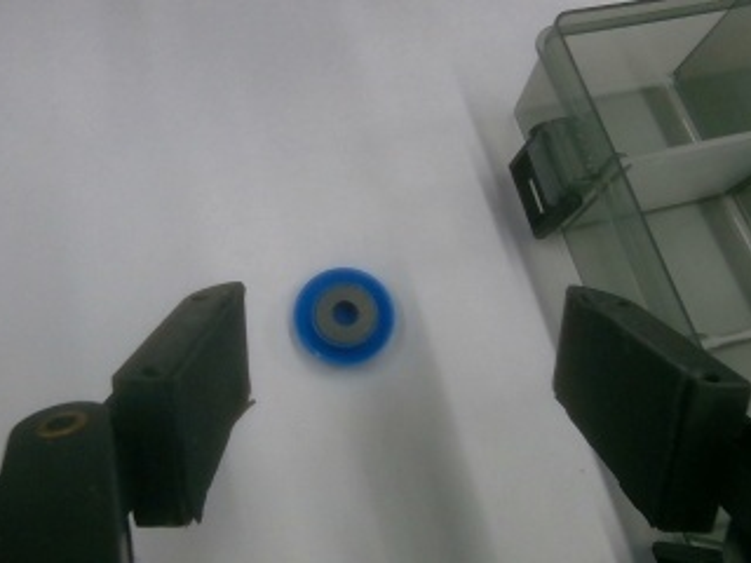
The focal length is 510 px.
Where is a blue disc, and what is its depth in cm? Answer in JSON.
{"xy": [343, 310], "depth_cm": 14.9}
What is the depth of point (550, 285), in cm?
16.1
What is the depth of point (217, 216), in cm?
16.3
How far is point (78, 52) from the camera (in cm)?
18.1
